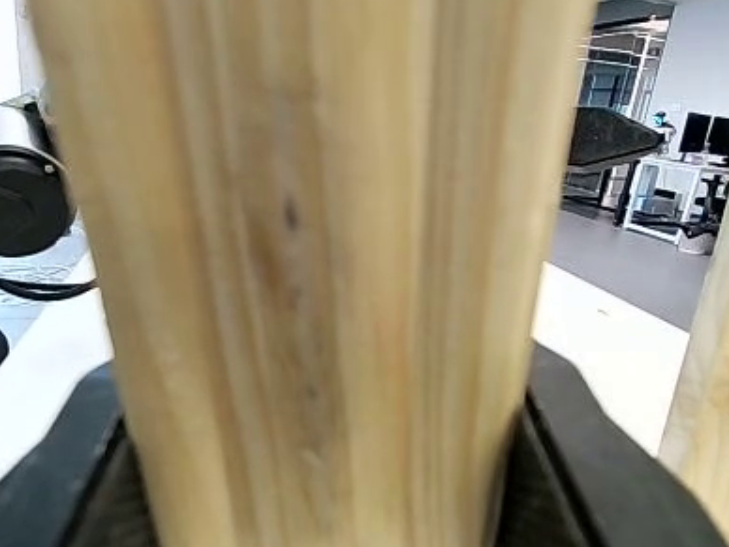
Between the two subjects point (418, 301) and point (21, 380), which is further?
point (21, 380)

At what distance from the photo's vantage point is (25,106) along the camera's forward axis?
1.178 feet

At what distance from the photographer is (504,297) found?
2.46 inches

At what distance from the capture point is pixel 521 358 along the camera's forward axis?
0.219 feet

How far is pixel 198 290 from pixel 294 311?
0.033ft

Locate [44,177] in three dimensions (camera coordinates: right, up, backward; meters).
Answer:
(-0.187, 0.056, -0.328)

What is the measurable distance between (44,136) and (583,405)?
1.204ft

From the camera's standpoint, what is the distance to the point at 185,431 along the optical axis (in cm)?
6.4

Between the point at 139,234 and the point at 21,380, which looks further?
the point at 21,380

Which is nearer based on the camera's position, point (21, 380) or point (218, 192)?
point (218, 192)

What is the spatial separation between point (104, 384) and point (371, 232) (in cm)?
4.2

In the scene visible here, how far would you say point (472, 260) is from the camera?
0.199 feet

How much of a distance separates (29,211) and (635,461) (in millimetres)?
358

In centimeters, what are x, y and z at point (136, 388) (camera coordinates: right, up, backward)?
(-2.5, -1.3, -6.3)

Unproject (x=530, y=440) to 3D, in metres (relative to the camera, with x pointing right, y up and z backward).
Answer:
(0.019, -0.019, -0.065)

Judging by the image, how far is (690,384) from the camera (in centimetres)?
22.5

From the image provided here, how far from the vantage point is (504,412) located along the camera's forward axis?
0.067 m

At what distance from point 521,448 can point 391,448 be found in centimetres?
1.5

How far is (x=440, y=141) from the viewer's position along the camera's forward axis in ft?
0.190

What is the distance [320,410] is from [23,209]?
13.22 inches

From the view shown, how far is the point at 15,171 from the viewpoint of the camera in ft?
1.057
